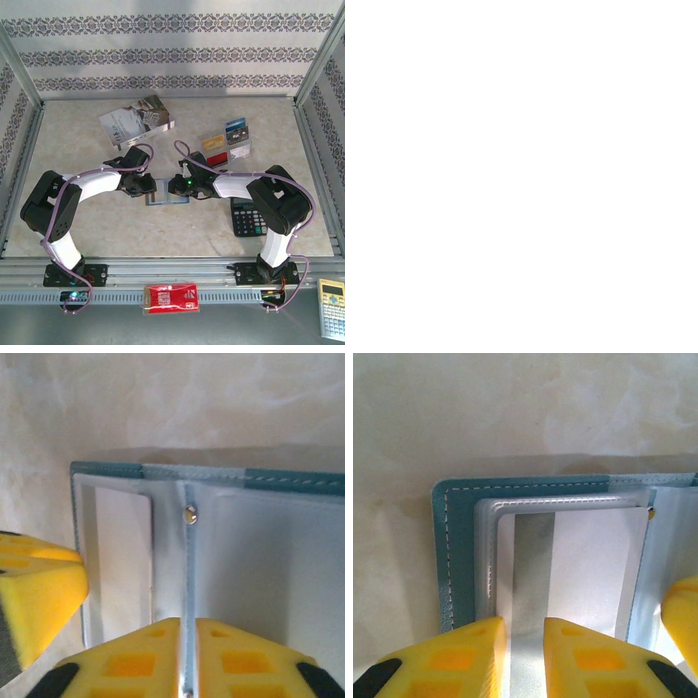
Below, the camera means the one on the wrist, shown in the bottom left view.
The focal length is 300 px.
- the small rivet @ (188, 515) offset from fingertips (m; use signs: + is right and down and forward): (0.000, -0.033, 0.018)
